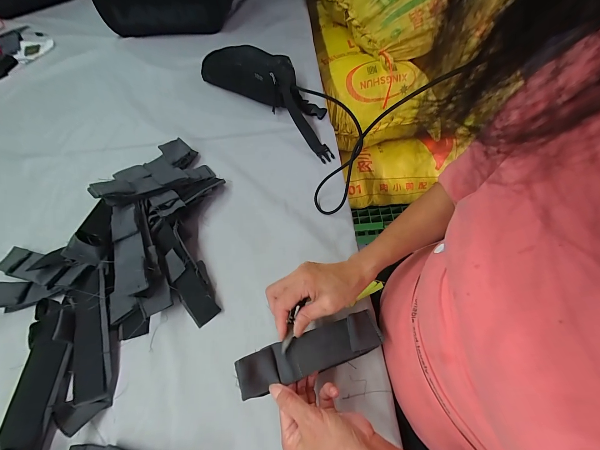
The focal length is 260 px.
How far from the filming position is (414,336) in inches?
12.64

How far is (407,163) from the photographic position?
3.159 feet

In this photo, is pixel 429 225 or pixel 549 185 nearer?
pixel 549 185

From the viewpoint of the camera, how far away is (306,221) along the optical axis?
0.487m

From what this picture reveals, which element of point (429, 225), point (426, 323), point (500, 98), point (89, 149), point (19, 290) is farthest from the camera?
point (500, 98)

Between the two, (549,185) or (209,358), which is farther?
(209,358)

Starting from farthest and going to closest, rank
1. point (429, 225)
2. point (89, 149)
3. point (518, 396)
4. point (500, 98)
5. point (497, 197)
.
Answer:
point (500, 98) > point (89, 149) > point (429, 225) > point (497, 197) > point (518, 396)

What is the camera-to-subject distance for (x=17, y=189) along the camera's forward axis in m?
0.567

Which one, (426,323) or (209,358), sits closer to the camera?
(426,323)

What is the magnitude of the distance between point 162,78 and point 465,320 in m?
0.885

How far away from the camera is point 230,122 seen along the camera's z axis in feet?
1.982

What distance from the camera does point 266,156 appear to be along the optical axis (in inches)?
22.51

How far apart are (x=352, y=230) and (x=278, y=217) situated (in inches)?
5.66

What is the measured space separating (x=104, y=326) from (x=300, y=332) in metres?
0.305

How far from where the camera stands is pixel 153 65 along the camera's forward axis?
73.7cm

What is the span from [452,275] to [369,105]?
70.6cm

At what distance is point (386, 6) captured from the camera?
2.325 ft

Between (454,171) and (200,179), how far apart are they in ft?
1.457

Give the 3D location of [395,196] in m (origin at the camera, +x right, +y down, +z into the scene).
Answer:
(0.376, -0.113, 1.016)

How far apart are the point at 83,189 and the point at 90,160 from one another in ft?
0.233

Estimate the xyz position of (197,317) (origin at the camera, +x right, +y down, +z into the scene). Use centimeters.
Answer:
(-15.9, 14.4, 40.1)

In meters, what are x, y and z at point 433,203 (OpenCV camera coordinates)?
(0.191, -0.032, 0.370)

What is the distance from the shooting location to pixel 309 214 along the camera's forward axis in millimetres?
490
